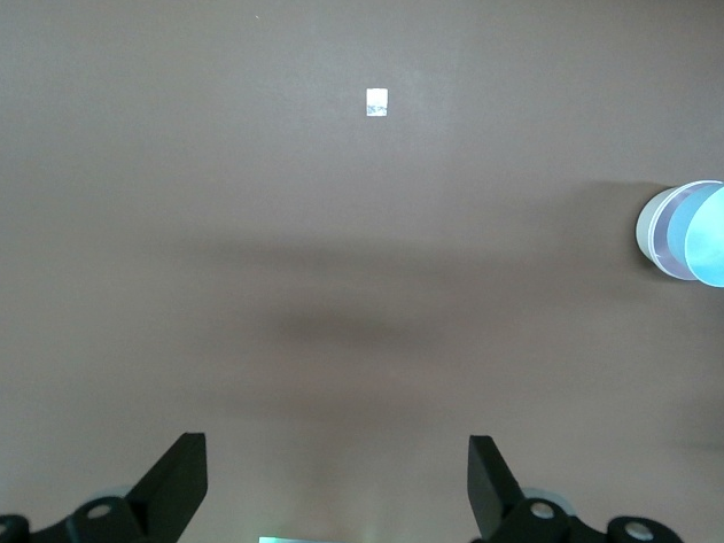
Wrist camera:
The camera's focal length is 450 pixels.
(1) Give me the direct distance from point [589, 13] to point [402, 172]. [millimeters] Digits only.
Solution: 276
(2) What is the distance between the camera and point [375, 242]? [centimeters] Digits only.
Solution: 56.8
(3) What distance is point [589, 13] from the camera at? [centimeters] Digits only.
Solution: 50.3
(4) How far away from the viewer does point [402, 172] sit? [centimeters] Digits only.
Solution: 54.6
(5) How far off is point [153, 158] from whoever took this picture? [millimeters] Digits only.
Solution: 541
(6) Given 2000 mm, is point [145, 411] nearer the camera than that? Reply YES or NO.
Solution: YES
